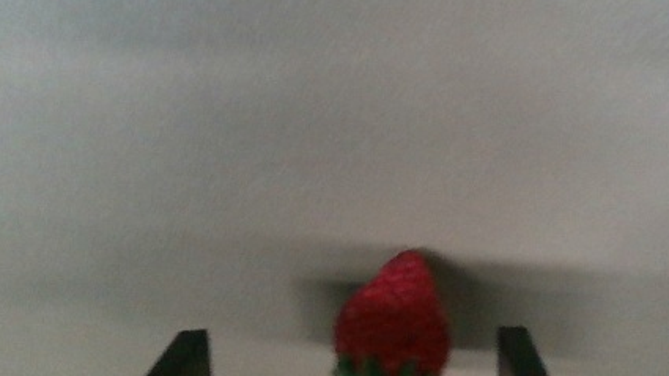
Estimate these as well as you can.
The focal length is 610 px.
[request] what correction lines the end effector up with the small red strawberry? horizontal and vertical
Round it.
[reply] right: 1 centimeter, then up: 1 centimeter
